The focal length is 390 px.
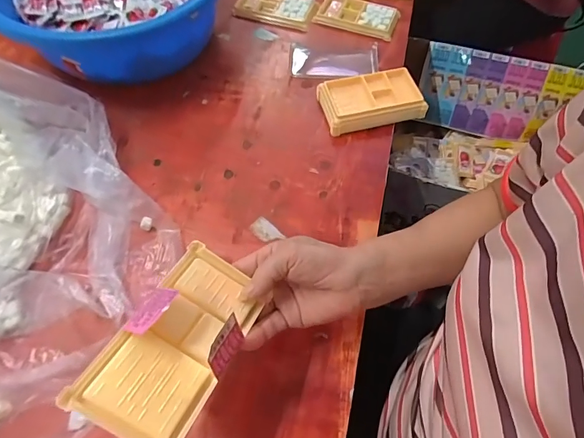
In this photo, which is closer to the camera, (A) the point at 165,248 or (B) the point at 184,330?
(B) the point at 184,330

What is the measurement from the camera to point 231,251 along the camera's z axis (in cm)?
45.8

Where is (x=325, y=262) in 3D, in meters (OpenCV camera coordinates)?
(0.029, 0.036, 0.321)

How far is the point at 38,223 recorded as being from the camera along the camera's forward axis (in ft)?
1.53

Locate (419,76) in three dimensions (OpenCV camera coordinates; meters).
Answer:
(0.285, -0.318, 0.826)

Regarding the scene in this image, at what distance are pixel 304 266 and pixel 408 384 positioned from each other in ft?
0.63

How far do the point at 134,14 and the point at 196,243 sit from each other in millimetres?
437

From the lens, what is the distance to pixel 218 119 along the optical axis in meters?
0.56

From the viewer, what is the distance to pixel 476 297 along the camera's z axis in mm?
264

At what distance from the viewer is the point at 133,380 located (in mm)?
277

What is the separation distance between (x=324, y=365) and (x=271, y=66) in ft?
1.44

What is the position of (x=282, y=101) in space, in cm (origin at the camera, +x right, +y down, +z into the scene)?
(-1.3, -17.4, 56.7)

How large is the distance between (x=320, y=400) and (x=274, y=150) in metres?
0.31

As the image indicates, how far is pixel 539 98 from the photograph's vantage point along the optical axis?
2.502ft

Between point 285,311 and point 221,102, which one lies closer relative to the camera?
point 285,311

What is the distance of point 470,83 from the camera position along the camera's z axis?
2.655ft

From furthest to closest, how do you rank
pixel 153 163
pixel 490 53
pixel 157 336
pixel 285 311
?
1. pixel 490 53
2. pixel 153 163
3. pixel 285 311
4. pixel 157 336

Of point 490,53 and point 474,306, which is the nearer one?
point 474,306

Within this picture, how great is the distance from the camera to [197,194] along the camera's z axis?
49.5 centimetres

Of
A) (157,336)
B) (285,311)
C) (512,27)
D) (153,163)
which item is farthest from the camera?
(512,27)

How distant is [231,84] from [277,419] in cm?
45.3

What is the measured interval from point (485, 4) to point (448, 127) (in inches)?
13.40

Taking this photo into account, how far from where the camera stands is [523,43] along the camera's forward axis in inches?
37.39
